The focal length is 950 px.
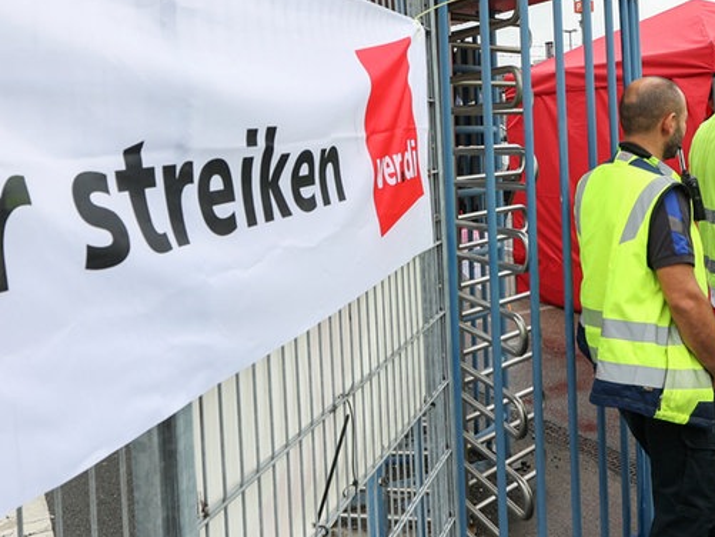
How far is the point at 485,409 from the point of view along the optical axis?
12.3 feet

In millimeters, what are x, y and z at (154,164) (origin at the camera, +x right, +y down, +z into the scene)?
(-294, -150, 1384)

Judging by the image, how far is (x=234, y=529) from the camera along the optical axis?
5.72 ft

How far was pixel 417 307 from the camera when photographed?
3069 millimetres

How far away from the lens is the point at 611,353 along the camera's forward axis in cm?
299

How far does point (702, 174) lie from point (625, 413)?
158cm

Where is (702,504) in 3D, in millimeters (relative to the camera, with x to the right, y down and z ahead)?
(1094, 748, 3002)

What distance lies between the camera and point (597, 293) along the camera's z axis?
9.99 ft

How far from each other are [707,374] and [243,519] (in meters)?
1.73

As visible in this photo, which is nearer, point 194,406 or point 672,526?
point 194,406

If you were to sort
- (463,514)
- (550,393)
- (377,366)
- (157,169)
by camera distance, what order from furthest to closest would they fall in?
(550,393) > (463,514) > (377,366) > (157,169)

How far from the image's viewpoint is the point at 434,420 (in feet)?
10.5

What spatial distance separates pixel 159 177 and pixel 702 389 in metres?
2.08

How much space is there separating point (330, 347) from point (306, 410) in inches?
7.7

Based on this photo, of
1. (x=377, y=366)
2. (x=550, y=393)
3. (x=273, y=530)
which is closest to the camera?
(x=273, y=530)

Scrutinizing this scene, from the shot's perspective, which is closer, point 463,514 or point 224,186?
point 224,186

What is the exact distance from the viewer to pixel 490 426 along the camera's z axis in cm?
494

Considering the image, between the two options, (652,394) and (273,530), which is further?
(652,394)

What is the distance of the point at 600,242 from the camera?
300 cm

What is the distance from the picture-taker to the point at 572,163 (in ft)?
30.4

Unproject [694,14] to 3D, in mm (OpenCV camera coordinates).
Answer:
(2926, -2200, 8202)

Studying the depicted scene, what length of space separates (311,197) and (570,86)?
6930mm

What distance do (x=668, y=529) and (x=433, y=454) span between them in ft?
2.59
